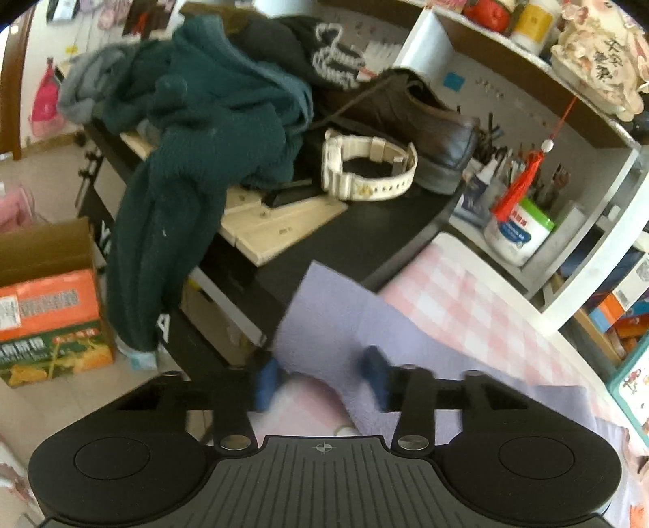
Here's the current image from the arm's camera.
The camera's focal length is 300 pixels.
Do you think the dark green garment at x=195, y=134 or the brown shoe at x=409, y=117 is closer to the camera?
the dark green garment
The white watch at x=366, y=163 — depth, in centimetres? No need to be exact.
27 centimetres
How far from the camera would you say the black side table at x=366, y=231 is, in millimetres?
222 millimetres
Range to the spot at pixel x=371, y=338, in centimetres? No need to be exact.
17 centimetres
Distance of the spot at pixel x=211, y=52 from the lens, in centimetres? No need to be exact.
15 centimetres
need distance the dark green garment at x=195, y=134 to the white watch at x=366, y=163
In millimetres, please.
168 millimetres
